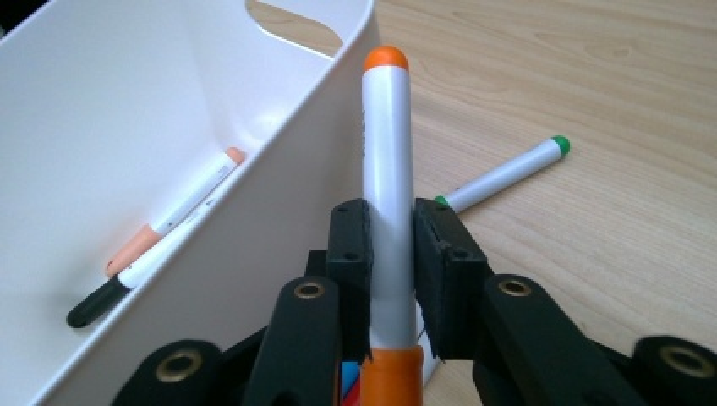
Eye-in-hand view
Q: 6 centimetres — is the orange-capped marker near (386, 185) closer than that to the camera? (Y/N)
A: N
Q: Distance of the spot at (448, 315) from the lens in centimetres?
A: 7.3
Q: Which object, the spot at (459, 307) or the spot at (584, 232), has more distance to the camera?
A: spot at (584, 232)
